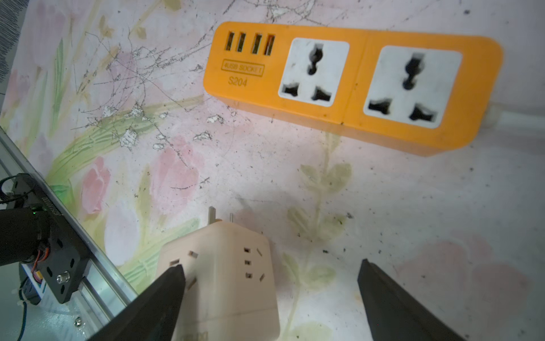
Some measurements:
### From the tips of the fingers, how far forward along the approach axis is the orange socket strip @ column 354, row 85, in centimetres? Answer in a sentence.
Ignoring sideways offset, the orange socket strip @ column 354, row 85 is ahead of the fingertips along the gripper's axis by 4.8 centimetres.

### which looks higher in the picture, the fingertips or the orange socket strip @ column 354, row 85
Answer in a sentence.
The orange socket strip @ column 354, row 85 is higher in the picture.

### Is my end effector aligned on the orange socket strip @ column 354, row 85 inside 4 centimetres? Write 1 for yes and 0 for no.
0

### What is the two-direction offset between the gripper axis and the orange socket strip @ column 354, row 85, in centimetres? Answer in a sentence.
To line the gripper up with the orange socket strip @ column 354, row 85 in its own frame, it should move 4.5 centimetres to the right and 7.8 centimetres up.

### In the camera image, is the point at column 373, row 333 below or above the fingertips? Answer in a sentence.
In the camera image, the point at column 373, row 333 is below the fingertips.

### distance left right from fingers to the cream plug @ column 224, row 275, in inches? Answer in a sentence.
With respect to the gripper tips, the lateral displacement of the cream plug @ column 224, row 275 is 0.9 inches to the left.

